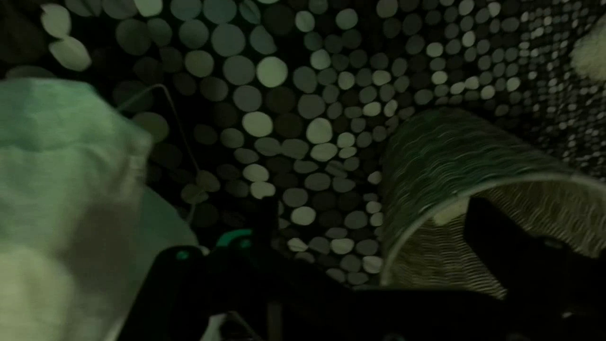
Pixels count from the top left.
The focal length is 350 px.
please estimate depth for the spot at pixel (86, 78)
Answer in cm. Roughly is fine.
About 51 cm
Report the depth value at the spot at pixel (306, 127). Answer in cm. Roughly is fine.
About 54 cm
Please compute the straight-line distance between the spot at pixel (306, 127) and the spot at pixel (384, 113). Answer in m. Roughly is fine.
About 0.12 m
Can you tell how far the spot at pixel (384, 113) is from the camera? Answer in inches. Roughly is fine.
About 21 in
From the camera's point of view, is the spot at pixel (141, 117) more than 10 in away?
Yep
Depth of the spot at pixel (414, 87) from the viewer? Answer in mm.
About 512 mm
